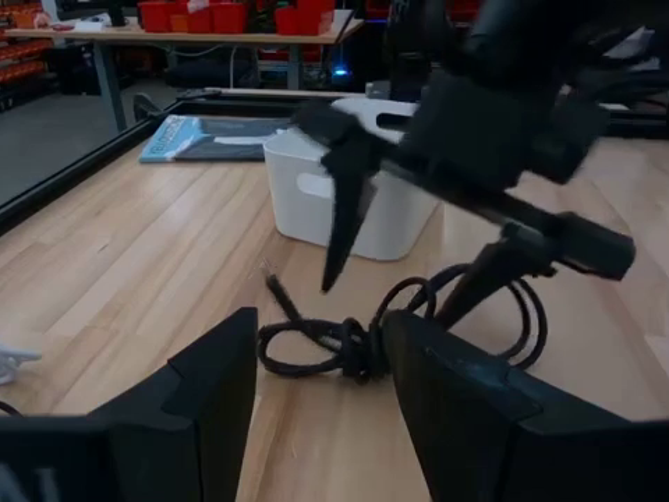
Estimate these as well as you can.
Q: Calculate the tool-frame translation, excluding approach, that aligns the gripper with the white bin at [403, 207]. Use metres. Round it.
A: 0.08 m to the right / 0.03 m down.
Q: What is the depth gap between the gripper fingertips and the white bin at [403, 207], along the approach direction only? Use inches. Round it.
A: 10 in.
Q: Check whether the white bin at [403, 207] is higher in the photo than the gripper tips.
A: Yes.
